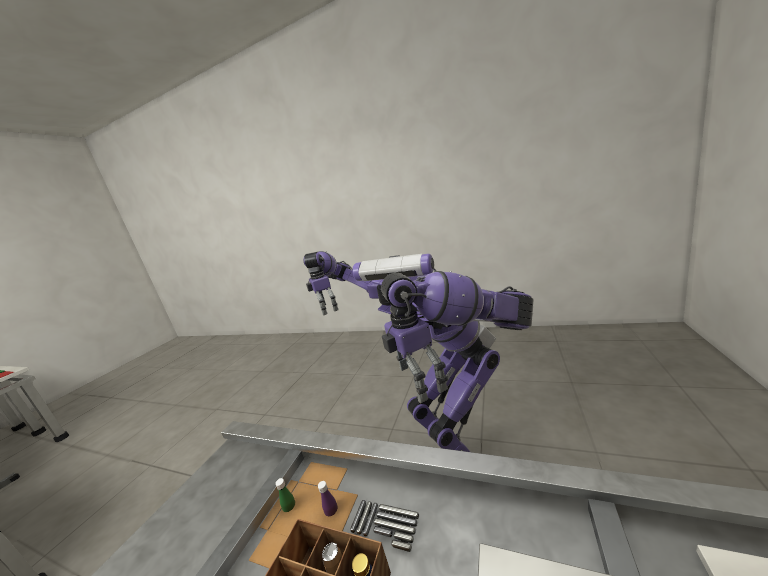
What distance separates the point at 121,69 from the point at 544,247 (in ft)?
14.501

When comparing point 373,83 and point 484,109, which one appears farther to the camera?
point 373,83

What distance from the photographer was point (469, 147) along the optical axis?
2600 mm

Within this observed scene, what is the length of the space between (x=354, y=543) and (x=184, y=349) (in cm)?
487.8

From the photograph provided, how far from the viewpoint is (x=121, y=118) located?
12.598ft

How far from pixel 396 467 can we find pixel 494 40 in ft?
9.752

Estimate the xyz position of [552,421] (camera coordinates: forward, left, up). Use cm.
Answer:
(184.5, -106.8, -84.6)

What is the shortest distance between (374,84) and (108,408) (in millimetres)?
4404

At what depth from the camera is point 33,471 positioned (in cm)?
246.8

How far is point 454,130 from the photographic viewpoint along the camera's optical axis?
2.593m

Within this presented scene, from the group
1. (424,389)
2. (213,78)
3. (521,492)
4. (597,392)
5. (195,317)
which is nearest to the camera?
(424,389)

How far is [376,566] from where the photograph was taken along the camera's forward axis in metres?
0.581

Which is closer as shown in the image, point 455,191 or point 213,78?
point 455,191

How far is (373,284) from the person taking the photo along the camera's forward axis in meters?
1.460

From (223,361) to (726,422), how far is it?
14.788ft

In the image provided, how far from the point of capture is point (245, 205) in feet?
11.996

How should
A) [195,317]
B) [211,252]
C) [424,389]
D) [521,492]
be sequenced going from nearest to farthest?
[424,389], [521,492], [211,252], [195,317]

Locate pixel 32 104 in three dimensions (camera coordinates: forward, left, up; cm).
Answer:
(310.1, 374.5, 195.5)

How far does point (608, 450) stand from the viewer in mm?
1593

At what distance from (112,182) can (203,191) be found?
70.37 inches

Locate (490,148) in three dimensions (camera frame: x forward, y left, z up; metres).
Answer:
(2.548, -0.933, 1.222)

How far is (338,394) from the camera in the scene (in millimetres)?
2580

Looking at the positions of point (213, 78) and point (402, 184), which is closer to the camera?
point (402, 184)
